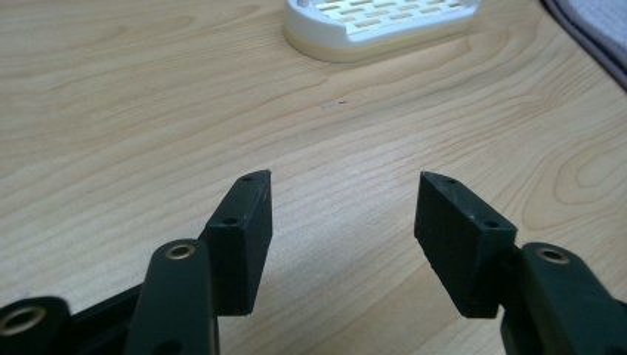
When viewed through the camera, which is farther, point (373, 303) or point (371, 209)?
point (371, 209)

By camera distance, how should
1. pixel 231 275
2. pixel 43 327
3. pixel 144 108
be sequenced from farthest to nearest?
pixel 144 108
pixel 231 275
pixel 43 327

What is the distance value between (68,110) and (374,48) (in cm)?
18.2

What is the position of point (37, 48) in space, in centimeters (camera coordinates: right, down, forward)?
(-16.2, -7.6, 18.8)

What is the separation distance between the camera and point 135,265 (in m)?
0.120

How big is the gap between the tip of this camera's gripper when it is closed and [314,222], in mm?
30

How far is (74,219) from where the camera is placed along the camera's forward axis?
12.8cm

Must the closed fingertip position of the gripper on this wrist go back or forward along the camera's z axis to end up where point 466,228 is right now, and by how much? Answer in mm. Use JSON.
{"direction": "back", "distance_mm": 40}

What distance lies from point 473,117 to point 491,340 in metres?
0.127

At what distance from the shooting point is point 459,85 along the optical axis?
8.40 inches

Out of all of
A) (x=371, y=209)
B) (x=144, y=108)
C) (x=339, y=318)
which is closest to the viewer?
(x=339, y=318)

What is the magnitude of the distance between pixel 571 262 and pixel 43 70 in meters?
0.243

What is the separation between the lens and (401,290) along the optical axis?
126 millimetres

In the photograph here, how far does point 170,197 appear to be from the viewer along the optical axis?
13.9cm

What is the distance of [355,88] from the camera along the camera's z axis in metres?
0.198

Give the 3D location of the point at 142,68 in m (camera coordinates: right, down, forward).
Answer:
(-0.100, -0.064, 0.187)

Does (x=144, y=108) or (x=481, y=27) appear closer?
(x=144, y=108)

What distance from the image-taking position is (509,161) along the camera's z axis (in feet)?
0.576

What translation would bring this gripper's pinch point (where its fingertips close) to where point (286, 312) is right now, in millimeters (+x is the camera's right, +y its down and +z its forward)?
(-20, 41, 2)

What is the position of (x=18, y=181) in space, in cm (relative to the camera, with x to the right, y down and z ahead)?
(-12.6, 0.1, 13.6)

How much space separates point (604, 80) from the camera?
238mm

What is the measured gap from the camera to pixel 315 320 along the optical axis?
11.6 cm

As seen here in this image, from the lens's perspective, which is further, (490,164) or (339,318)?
(490,164)

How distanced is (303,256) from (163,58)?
0.495 feet

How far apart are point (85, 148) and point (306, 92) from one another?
117mm

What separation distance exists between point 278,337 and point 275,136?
0.313 ft

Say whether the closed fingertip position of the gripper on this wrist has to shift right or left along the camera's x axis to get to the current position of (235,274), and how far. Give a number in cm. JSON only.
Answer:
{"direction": "left", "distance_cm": 2.7}
